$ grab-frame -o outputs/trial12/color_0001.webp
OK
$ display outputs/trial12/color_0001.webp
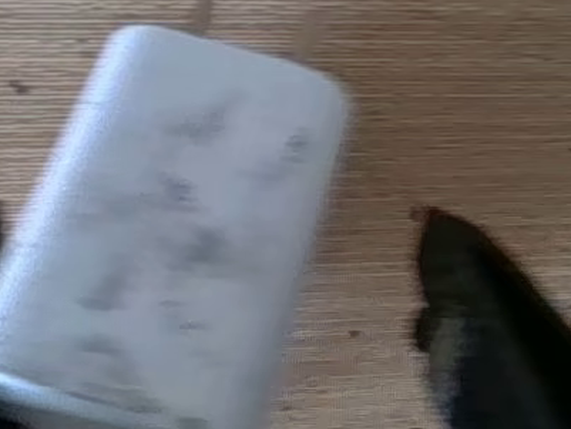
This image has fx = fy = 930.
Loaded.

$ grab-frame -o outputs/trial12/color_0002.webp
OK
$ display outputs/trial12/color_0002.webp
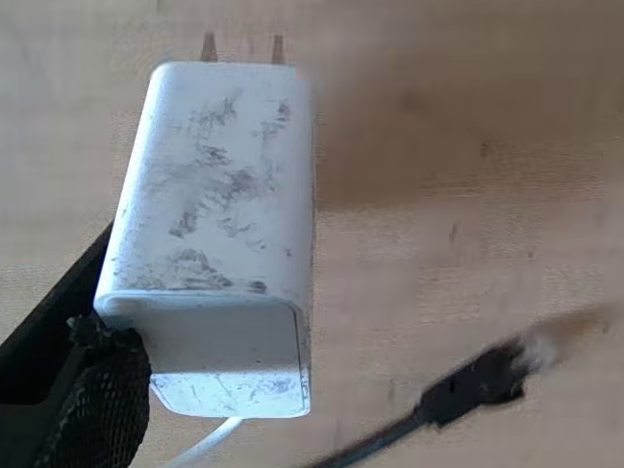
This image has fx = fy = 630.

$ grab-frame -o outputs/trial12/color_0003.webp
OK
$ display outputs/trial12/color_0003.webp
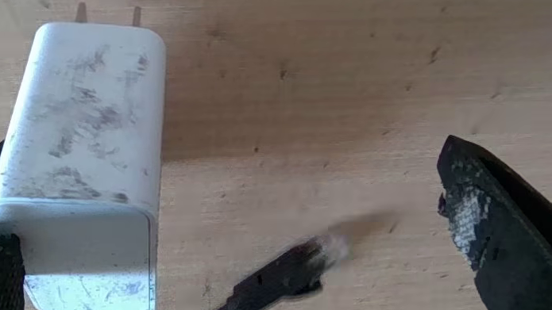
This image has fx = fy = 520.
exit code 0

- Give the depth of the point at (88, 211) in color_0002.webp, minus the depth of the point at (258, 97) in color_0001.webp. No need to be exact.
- 6cm
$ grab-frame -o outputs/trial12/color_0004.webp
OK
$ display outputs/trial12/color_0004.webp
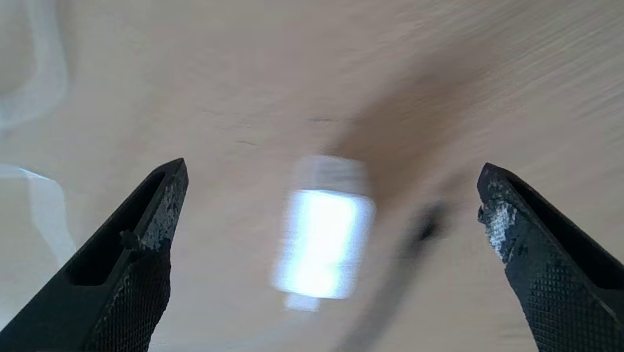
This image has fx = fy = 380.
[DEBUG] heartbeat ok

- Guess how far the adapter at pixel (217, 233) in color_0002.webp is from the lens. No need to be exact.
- 9cm
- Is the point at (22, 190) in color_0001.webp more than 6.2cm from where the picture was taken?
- Yes
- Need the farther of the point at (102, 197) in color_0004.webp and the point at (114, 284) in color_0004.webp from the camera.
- The point at (102, 197) in color_0004.webp
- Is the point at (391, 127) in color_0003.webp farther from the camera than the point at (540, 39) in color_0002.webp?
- Yes
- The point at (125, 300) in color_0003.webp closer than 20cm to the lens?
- Yes
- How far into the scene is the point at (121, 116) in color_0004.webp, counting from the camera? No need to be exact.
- 23cm
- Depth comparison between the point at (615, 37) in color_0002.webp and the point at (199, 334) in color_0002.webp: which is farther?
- The point at (615, 37) in color_0002.webp
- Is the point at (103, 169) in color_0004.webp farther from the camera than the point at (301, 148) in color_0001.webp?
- Yes
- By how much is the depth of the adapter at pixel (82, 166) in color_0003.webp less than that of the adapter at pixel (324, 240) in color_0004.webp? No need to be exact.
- 15cm
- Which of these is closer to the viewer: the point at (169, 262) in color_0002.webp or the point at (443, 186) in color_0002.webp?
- The point at (169, 262) in color_0002.webp
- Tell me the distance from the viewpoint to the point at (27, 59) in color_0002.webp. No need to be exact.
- 15cm
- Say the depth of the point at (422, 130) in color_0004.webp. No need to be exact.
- 23cm
